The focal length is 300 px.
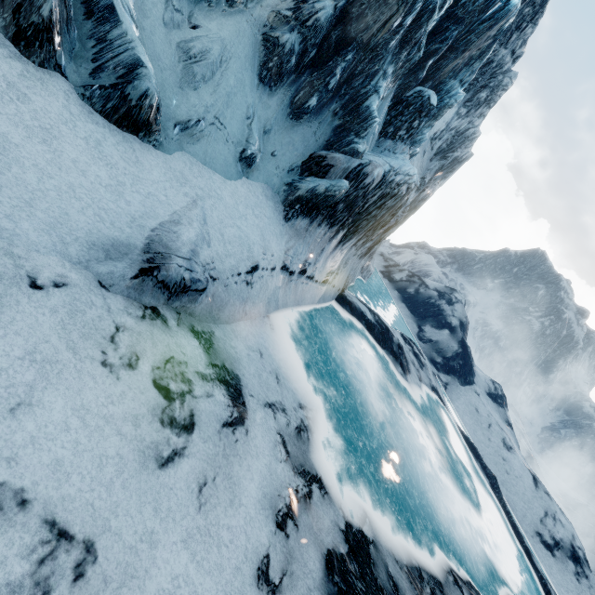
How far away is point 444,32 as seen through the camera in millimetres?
10125

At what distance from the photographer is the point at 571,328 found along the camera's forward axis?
70125 millimetres

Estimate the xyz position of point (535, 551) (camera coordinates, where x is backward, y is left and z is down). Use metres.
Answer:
(-21.62, -17.33, 18.48)

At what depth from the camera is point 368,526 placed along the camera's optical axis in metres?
7.22

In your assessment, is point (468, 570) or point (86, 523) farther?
point (468, 570)

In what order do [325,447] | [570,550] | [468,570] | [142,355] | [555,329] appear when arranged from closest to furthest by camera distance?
[142,355] < [325,447] < [468,570] < [570,550] < [555,329]

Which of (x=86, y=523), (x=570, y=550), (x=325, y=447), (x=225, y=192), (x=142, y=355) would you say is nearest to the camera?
(x=86, y=523)

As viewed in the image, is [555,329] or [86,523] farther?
[555,329]

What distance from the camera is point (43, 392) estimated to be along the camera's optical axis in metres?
3.15

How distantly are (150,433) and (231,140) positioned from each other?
22.0ft

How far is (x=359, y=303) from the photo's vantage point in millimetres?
18344

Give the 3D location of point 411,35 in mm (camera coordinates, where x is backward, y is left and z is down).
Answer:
(-8578, -3284, -7546)

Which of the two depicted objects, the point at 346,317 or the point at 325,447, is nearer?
the point at 325,447

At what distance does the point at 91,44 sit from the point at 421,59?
10.5m

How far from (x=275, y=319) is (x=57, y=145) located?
20.7ft

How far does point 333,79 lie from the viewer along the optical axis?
324 inches

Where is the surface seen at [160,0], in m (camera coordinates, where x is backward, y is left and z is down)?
(-5.65, 2.61, -5.64)

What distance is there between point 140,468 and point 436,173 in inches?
974

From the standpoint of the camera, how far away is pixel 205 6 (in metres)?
6.31

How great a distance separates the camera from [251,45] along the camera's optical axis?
707 cm

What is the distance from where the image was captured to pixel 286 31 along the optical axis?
7219 mm

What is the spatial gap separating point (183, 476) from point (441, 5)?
43.2 ft

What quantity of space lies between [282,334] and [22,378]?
6.43 meters
